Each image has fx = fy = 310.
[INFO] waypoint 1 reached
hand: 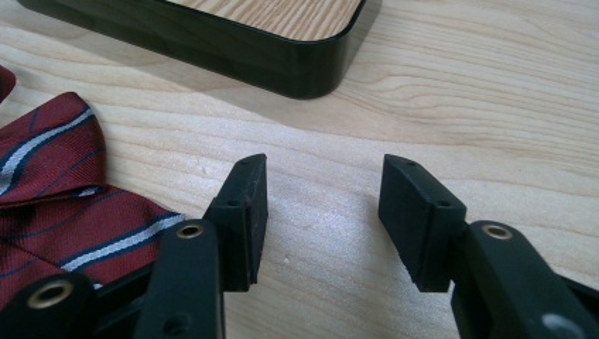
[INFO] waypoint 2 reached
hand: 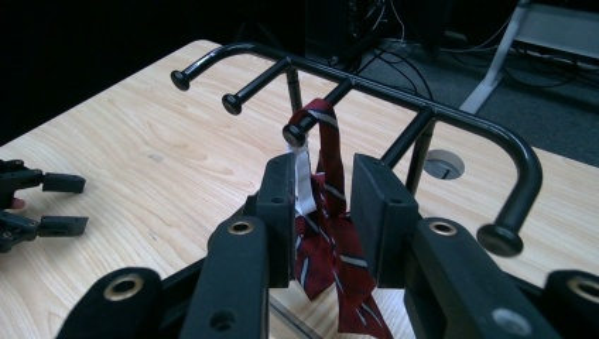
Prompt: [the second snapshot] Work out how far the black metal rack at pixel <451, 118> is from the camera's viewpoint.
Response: 0.140 m

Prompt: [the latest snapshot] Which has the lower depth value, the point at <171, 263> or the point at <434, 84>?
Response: the point at <171, 263>

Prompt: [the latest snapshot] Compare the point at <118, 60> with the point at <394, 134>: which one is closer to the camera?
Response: the point at <394, 134>

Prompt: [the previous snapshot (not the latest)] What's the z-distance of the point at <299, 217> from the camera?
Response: 0.111 m

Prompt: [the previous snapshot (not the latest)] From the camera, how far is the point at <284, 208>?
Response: 0.113 m

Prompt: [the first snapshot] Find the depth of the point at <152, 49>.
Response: 0.152 m

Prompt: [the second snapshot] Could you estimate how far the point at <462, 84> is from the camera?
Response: 1.509 m

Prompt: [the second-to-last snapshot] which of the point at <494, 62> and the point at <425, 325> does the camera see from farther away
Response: the point at <494, 62>

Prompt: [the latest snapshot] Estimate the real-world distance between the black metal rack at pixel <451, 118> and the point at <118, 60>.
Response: 1.126 m

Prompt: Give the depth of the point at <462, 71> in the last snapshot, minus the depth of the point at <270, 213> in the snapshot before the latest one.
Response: 1.469 m

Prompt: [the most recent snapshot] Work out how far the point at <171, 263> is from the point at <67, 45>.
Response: 0.857 m

